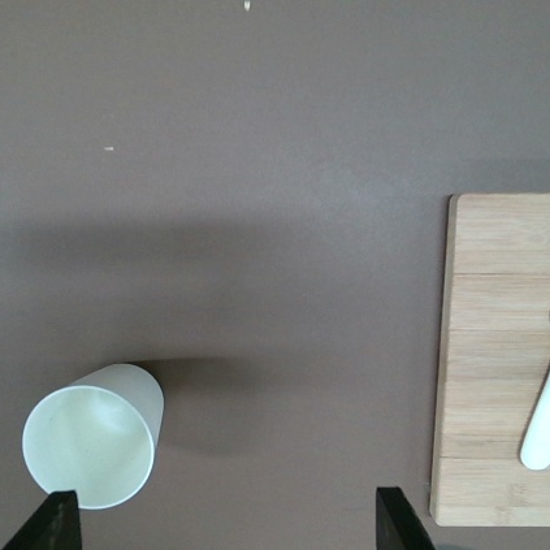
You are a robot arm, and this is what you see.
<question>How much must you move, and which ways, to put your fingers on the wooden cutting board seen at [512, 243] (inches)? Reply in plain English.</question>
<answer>That's 7.0 inches right, 3.4 inches up and 6.8 inches forward.</answer>
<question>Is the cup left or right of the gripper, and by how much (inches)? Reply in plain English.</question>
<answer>Should be 4.1 inches left.</answer>
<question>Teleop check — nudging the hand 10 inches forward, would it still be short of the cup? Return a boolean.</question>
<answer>false</answer>
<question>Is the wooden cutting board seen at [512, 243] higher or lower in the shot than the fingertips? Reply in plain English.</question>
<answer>In the shot, the wooden cutting board seen at [512, 243] appears higher than the fingertips.</answer>
